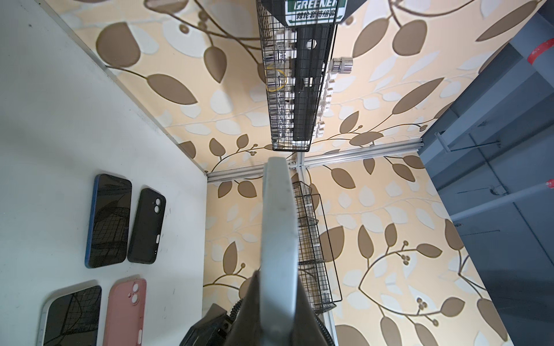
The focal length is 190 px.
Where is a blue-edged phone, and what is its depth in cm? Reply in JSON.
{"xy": [110, 210], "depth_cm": 34.8}
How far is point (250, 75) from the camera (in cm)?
47.9
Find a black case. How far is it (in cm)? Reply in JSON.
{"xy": [147, 227], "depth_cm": 43.2}
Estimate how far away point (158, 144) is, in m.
0.525
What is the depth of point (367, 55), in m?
0.470
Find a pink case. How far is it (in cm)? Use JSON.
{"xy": [125, 312], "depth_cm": 35.3}
